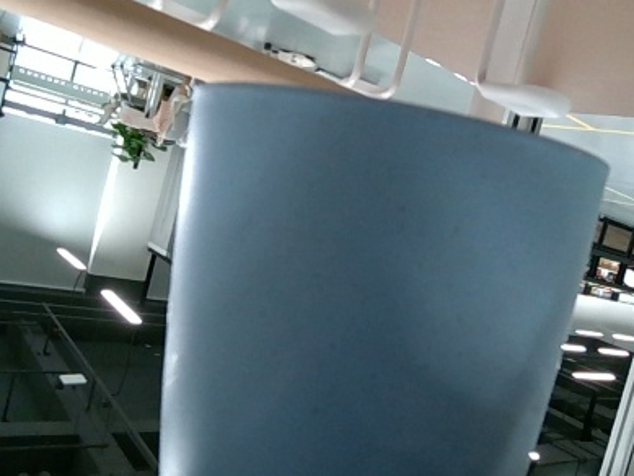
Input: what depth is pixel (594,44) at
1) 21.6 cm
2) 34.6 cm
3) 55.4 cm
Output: 3
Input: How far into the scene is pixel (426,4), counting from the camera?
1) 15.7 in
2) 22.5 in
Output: 2
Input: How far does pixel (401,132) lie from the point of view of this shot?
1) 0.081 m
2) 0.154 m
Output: 1
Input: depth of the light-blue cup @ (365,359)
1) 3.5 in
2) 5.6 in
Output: 1
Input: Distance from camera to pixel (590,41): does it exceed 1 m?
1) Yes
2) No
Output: 2
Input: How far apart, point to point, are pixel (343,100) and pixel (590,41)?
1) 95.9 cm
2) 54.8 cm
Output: 2
